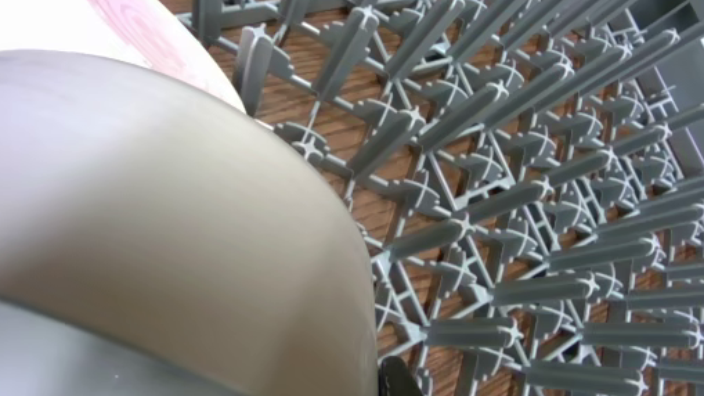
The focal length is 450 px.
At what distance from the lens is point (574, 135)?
326 mm

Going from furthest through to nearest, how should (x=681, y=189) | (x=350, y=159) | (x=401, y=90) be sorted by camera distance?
(x=681, y=189), (x=401, y=90), (x=350, y=159)

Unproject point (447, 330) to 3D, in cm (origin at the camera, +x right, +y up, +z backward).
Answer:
(5.4, -7.4, -24.7)

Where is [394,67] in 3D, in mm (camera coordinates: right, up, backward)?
(27, 81, -283)

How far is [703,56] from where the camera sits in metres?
0.337

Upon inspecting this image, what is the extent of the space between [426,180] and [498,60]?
0.387ft

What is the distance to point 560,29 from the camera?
13.57 inches

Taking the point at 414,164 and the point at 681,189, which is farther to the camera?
the point at 681,189

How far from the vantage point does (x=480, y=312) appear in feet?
0.888

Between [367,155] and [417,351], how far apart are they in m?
0.115

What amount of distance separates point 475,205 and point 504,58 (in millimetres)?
134

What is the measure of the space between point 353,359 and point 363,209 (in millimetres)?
201

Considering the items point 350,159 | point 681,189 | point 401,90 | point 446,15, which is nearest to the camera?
point 446,15

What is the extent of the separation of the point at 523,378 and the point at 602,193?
5.92 inches

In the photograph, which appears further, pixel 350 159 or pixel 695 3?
pixel 695 3

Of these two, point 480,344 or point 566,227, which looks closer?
point 480,344

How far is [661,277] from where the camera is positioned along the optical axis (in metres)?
0.325

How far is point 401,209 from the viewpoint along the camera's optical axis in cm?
27.2

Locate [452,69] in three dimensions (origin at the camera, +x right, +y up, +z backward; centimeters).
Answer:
(7.1, 8.9, -31.3)

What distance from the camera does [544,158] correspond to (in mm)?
302

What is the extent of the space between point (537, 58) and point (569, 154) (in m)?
0.075

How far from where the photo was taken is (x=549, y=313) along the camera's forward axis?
27.0 centimetres

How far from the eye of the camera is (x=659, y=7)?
0.364 metres
